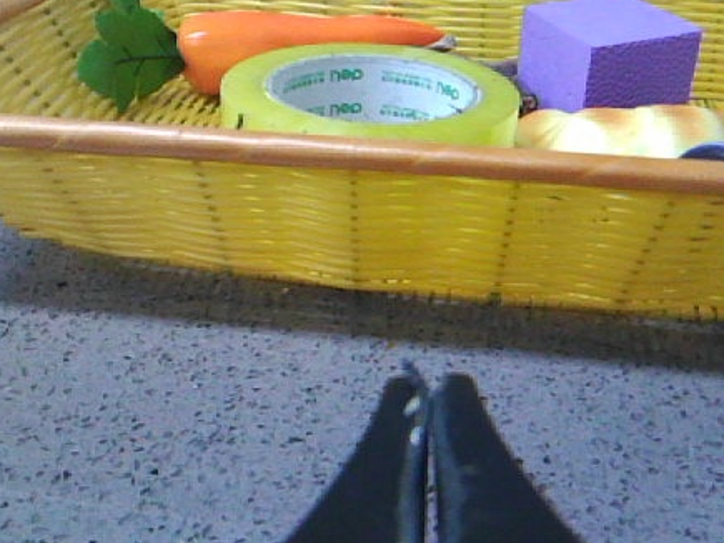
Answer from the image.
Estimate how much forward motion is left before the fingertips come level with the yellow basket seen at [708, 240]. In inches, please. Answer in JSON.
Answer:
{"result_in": 4.6}
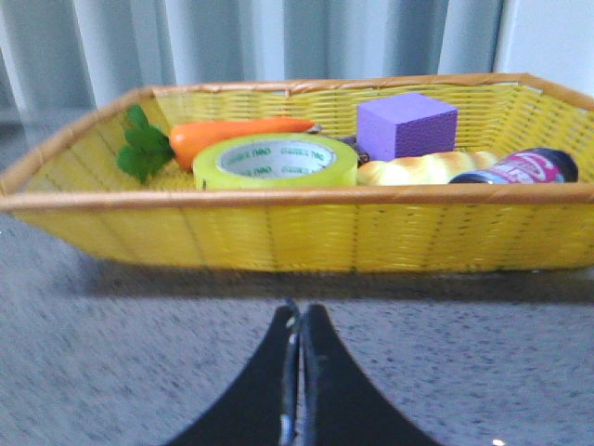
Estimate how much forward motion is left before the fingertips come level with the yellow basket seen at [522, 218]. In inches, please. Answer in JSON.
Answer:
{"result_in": 4.3}
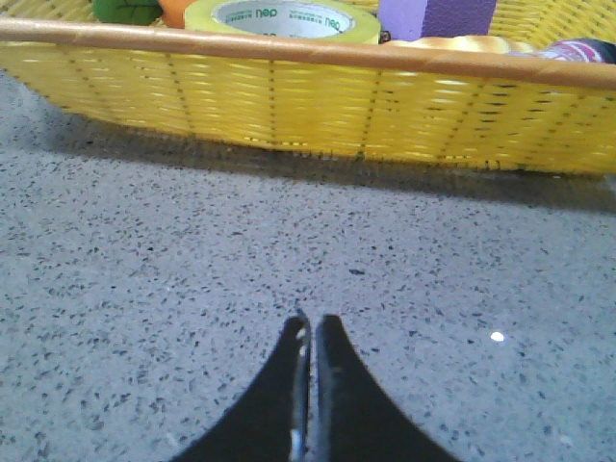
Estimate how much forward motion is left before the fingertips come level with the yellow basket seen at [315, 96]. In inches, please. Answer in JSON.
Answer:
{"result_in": 4.7}
